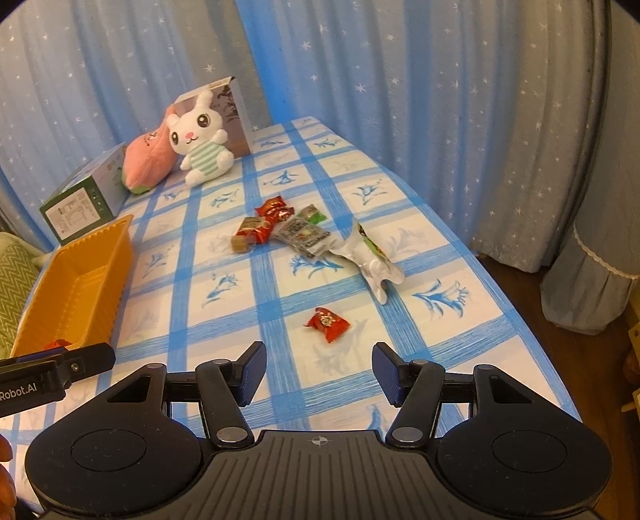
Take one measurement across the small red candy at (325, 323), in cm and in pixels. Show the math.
Physical size ≈ 3.2 cm
Edges: (314, 315), (341, 334)
Apparent size = √((341 - 314)² + (334 - 315)²) = 33 px
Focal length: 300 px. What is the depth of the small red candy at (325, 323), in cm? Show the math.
Distance from the camera = focal length · physical size / apparent size = 300 · 3.2 / 33 = 29.1 cm
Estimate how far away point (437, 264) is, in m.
0.319
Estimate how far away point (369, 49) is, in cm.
61.9
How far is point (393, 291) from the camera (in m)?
0.307
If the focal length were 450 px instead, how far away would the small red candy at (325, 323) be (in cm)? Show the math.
Distance from the camera = focal length · physical size / apparent size = 450 · 3.2 / 33 = 43.6 cm
